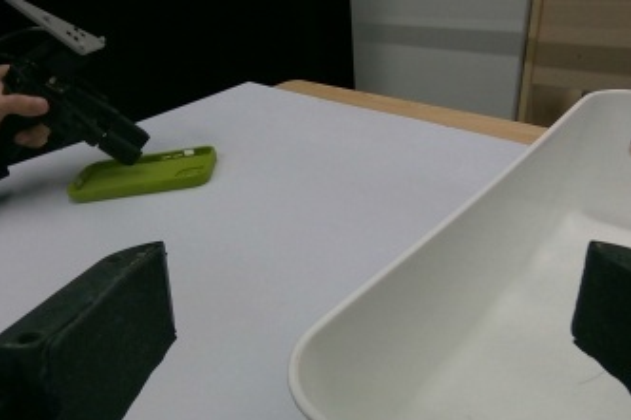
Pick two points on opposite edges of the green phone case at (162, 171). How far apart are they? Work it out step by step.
Physical size: about 15.5 cm
Edges: (69, 185), (214, 164)
Apparent size = sqrt((214 - 69)^2 + (185 - 164)^2) = 147 px
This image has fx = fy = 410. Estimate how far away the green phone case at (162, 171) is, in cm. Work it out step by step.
Depth = focal length * physical size / apparent size = 410 * 15.5 / 147 = 43.2 cm
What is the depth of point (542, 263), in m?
0.274
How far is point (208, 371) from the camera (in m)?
0.237
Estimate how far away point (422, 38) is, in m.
1.562
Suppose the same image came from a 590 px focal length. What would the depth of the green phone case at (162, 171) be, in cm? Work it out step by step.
Depth = focal length * physical size / apparent size = 590 * 15.5 / 147 = 62.2 cm
